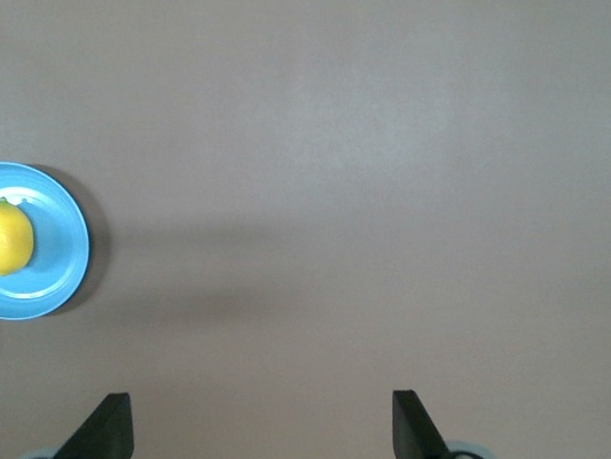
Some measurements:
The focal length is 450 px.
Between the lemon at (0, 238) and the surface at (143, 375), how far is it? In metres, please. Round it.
0.25
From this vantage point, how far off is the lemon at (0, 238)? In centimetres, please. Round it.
51
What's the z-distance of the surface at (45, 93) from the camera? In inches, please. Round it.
21
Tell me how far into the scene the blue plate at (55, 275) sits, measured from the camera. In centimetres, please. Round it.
56
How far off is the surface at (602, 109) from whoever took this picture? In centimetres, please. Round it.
56
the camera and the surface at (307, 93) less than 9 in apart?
no
